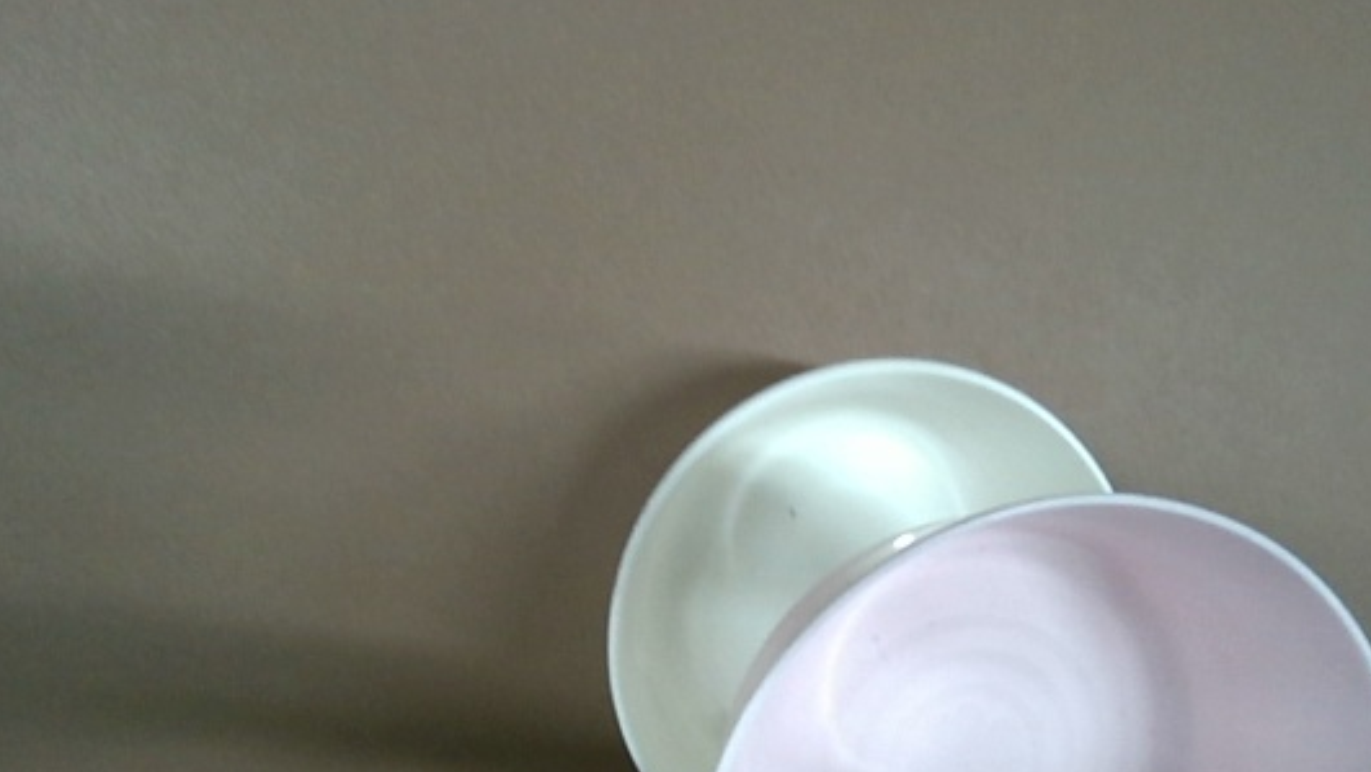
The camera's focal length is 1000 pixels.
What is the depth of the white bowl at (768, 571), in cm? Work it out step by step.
Real size ~ 10.9 cm
Edges: (611, 682), (1005, 386)
Size in pixels = sqrt((1005 - 611)**2 + (682 - 386)**2) = 493 px
Depth = focal length * real size / size in pixels = 1000 * 10.9 / 493 = 22.1 cm
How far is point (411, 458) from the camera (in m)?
0.22
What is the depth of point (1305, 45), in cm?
25.0
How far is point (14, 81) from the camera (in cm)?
19.6
